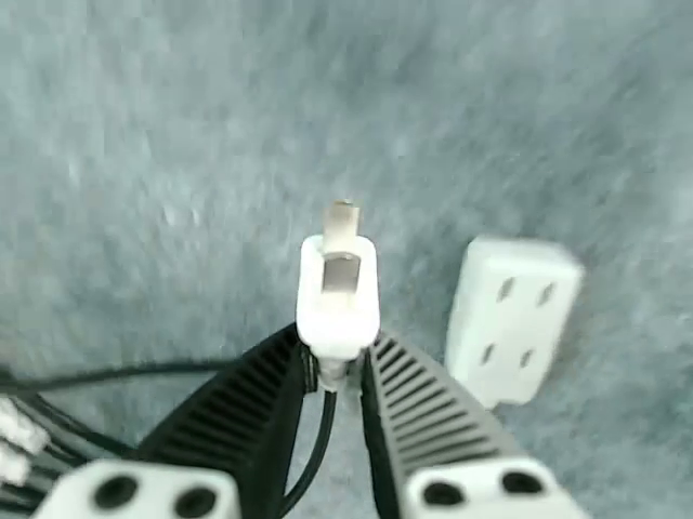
[INFO] closer: pixel x=247, y=443 or the white outlet block near x=511, y=316: pixel x=247, y=443
[INFO] closer: pixel x=592, y=346 or pixel x=122, y=440: pixel x=592, y=346
[INFO] lens-to-pixel x=183, y=221 distance: 158 millimeters
[INFO] d(pixel x=473, y=106, the white outlet block near x=511, y=316): 61 millimeters
[INFO] pixel x=473, y=106 camera range: 138 millimeters
[INFO] pixel x=510, y=387 distance from viewpoint: 151 millimeters
[INFO] pixel x=205, y=177 camera depth: 151 millimeters
[INFO] straight-line distance pixel x=205, y=177 to pixel x=510, y=387: 114 millimeters
